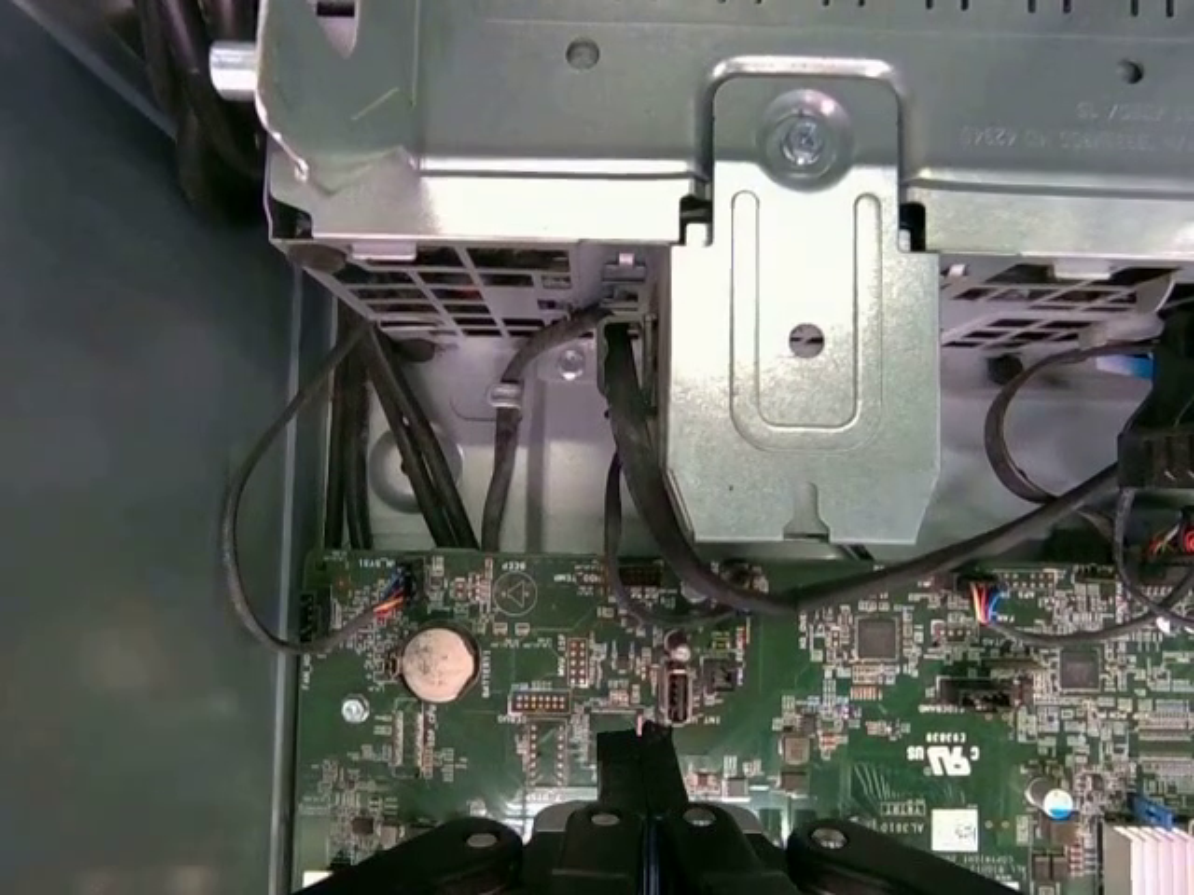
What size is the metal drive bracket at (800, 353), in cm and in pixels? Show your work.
Physical size ≈ 8.6 cm
Edges: (800, 58), (800, 534)
Apparent size = 534 − 58 = 476 px
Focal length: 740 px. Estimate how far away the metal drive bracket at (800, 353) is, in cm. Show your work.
Depth = focal length × physical size / apparent size = 740 × 8.6 / 476 = 13.4 cm
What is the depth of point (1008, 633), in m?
0.195
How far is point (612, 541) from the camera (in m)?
0.209
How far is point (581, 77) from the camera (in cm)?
13.2
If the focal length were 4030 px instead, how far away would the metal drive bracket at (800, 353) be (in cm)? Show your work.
Depth = focal length × physical size / apparent size = 4030 × 8.6 / 476 = 72.8 cm
